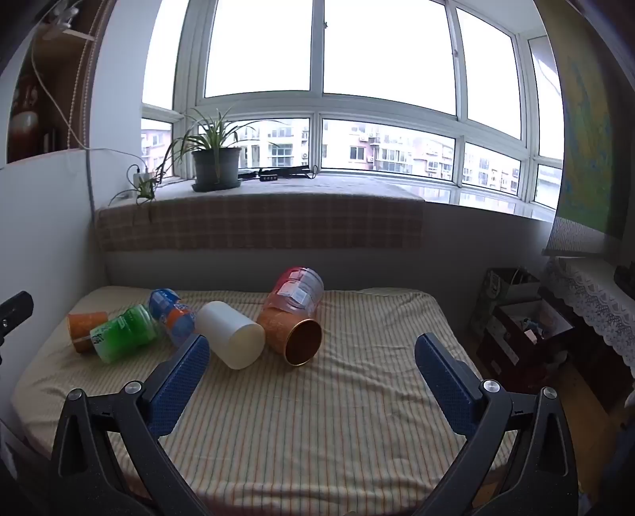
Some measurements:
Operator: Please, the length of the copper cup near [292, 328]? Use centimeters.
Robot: 10.1
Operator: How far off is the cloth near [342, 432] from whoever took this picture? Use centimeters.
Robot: 23.2
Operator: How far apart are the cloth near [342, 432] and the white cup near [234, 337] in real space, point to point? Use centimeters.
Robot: 17.8
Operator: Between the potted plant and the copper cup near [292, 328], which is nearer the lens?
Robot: copper cup
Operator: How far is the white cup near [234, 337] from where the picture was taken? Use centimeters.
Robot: 29.2
